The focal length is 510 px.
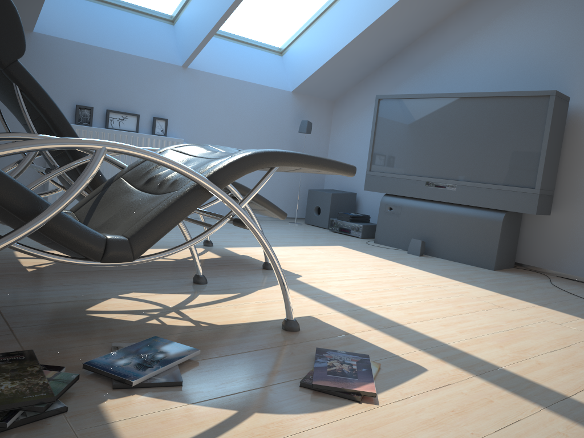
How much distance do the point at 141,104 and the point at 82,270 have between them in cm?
255

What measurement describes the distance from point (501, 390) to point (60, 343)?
146 cm

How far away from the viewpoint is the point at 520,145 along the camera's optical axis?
13.2 ft

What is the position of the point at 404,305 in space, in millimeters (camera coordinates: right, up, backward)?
(585, -454, -2640)

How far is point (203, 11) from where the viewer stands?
4.64 meters

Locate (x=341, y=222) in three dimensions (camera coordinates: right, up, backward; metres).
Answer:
(0.52, -0.03, -5.35)

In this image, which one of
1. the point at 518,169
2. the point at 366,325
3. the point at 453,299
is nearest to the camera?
the point at 366,325

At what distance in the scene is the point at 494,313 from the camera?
2.70 meters

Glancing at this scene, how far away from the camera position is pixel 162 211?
1.68 meters

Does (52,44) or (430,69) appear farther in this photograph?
(430,69)

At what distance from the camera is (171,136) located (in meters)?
5.00

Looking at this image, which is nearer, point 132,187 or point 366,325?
point 132,187

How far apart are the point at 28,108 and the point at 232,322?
1.40 meters

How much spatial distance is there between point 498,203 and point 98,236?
11.3ft

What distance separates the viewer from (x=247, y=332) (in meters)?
1.96

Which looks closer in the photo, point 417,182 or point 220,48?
point 417,182

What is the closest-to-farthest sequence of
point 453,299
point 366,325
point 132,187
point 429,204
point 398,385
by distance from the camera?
point 398,385, point 132,187, point 366,325, point 453,299, point 429,204

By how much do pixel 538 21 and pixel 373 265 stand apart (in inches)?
102

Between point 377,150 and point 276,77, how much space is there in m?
1.58

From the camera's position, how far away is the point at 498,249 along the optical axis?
4.10 meters

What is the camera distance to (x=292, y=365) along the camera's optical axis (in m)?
1.68

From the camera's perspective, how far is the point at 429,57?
17.0 ft

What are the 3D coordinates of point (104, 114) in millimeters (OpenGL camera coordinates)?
(-1695, 944, -4562)
